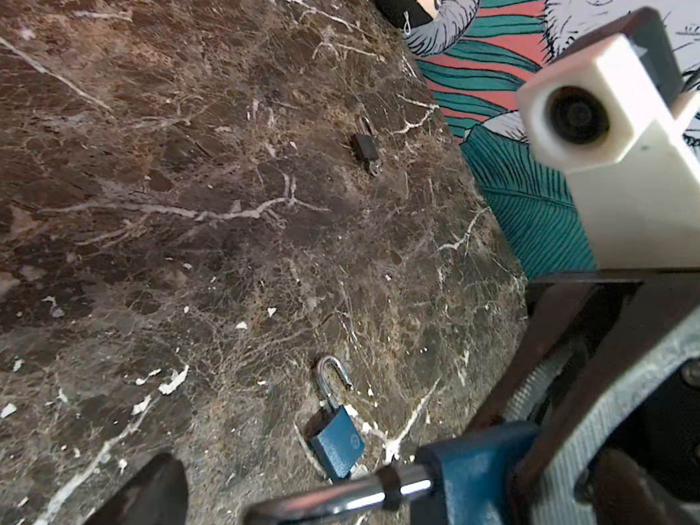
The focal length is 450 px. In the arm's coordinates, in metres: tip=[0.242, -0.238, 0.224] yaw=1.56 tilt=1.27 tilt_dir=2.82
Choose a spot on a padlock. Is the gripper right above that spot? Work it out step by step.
Padlock: at (338, 440)
Going straight down, the gripper lands at: (386, 479)
Gap right in the picture ≈ 0.148 m (measured in the arm's xy plane; from this camera angle, the point appears left of the landing spot)
Gap up in the picture ≈ 0.070 m
Picture right, in the arm's axes = (cos(yaw), sin(yaw)) = (cos(1.56), sin(1.56)) = (0.011, 1.000)
Picture up, in the arm's axes = (-sin(yaw), cos(yaw)) = (-1.000, 0.011)
Move = gap right × picture right + gap up × picture up = 0.148 × (0.011, 1.000) + 0.070 × (-1.000, 0.011) = (-0.068, 0.149) m
New position = tip + move = (0.242, -0.238) + (-0.068, 0.149) = (0.174, -0.089) m
Distance to move = √((-0.068)² + 0.149²) = 0.164 m
Lined up (within 0.02 m)? 0.164 ≥ 0.02, so no
